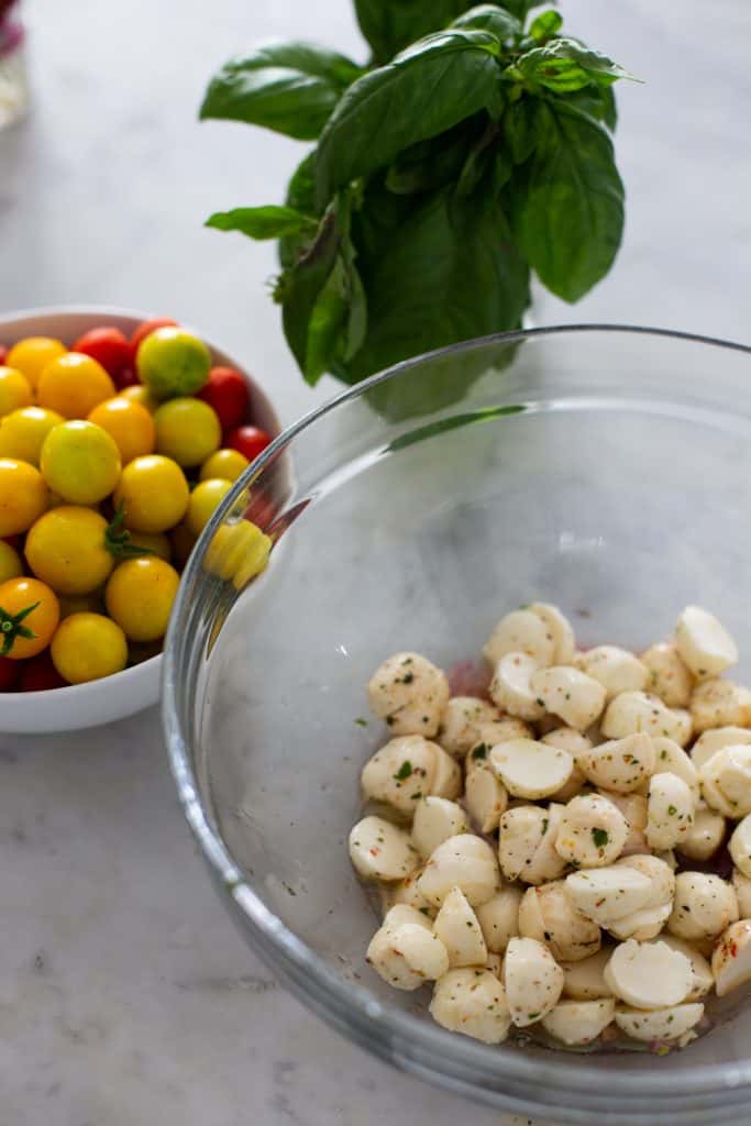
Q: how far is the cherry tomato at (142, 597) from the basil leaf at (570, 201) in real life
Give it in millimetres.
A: 170mm
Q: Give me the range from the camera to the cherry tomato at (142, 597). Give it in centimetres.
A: 55.9cm
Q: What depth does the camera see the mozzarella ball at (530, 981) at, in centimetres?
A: 49.9cm
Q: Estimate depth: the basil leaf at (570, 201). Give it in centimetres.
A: 56.1cm
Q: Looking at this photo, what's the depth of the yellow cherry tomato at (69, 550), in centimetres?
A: 55.8cm
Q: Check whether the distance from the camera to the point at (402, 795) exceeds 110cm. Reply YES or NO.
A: NO
